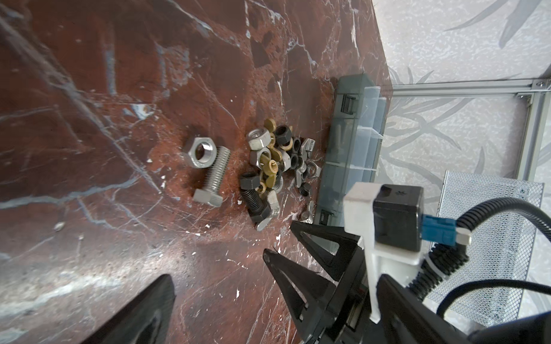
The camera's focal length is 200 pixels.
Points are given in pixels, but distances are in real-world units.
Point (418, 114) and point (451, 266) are 30.1 in apart.
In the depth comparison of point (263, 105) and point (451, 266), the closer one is point (451, 266).
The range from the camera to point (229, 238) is 8.8 in.
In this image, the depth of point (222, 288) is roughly 9.0 in.
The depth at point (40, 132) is 4.1 in.
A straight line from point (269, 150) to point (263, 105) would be 1.9 in long.
